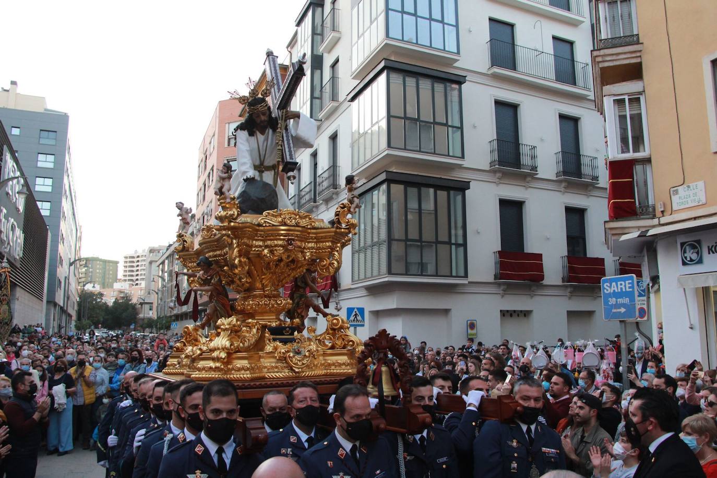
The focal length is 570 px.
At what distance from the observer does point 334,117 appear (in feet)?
90.4

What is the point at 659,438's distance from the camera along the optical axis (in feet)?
12.6

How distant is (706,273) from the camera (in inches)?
442

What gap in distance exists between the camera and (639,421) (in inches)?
154

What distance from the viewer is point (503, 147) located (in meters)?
24.6

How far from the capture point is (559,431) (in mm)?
5617

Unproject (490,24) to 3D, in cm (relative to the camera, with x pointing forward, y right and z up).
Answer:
(2533, 583, 945)

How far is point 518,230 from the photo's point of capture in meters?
24.7

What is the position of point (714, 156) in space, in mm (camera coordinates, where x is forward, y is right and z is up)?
(11359, 7034, 1626)

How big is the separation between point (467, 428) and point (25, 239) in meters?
35.2

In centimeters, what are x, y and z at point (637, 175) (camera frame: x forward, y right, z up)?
(1341, 651, 148)

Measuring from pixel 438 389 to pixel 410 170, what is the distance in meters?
17.4

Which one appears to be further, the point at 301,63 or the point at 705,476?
the point at 301,63

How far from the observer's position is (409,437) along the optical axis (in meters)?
3.91

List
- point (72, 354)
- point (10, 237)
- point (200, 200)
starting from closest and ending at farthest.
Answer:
1. point (72, 354)
2. point (10, 237)
3. point (200, 200)

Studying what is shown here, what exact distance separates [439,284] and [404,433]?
18654 millimetres

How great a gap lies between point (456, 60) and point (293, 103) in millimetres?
11667

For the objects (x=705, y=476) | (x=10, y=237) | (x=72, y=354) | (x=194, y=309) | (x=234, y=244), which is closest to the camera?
(x=705, y=476)

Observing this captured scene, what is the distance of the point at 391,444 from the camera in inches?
151

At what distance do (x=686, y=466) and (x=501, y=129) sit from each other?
74.3 ft

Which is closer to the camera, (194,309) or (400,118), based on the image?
(194,309)

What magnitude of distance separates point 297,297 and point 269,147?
1.84 meters

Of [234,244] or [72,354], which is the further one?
[72,354]
